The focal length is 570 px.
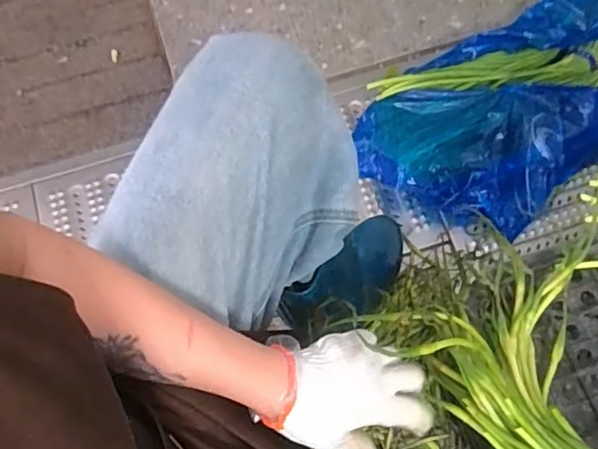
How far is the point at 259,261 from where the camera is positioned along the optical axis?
0.445 meters

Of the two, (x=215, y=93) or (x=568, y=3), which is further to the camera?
(x=568, y=3)

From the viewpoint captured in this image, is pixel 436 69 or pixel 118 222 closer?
pixel 118 222

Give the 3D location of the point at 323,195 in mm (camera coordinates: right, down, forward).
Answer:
(22, -21, 487)

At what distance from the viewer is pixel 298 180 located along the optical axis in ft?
1.530

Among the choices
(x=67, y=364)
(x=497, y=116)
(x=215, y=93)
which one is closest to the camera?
(x=67, y=364)

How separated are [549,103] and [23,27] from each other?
0.985 m

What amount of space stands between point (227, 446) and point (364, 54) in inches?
29.53

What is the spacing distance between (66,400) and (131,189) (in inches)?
9.00

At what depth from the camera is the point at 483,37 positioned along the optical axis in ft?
2.913

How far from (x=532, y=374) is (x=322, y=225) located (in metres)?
0.221

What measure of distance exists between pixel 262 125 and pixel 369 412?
232 millimetres

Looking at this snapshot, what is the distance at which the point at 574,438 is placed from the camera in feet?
1.383

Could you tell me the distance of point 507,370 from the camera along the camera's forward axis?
45.0cm

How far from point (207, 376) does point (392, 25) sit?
0.805 m

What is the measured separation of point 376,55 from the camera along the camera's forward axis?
3.292 ft

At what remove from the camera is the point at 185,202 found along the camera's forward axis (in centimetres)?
42.4

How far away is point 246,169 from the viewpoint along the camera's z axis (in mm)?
423

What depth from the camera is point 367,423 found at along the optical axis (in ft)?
1.433

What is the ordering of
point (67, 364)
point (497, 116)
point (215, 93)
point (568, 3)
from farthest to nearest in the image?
point (568, 3) → point (497, 116) → point (215, 93) → point (67, 364)

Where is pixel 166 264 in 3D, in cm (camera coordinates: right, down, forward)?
(-9.4, 3.2, 42.5)

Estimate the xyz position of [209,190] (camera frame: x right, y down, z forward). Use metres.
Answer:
(-0.062, -0.021, 0.423)
